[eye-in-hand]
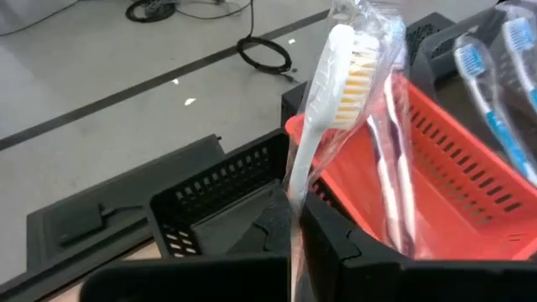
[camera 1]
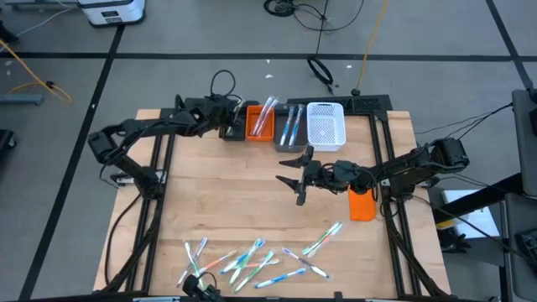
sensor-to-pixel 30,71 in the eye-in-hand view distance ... 1.6 meters
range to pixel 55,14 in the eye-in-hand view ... 1.8 meters
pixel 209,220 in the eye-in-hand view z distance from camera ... 0.2 meters
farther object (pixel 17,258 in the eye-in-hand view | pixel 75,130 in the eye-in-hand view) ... pixel 75,130 in the eye-in-hand view
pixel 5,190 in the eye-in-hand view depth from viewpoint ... 1.2 meters
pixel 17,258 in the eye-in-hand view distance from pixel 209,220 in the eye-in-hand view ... 1.3 meters
